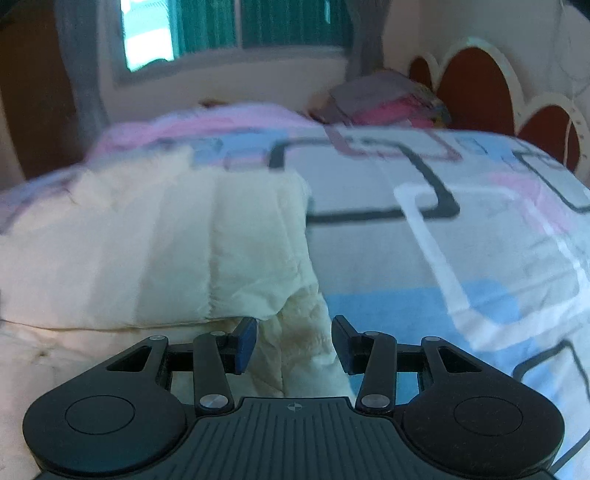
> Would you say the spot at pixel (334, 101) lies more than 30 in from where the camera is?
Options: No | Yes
Yes
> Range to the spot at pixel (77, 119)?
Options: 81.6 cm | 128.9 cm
128.9 cm
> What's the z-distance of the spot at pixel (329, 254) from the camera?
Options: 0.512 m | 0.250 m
0.250 m
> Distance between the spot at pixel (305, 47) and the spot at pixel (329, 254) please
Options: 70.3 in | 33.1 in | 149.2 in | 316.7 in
70.3 in
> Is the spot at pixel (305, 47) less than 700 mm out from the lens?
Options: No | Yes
No
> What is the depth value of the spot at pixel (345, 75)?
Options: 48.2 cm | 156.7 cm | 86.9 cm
156.7 cm
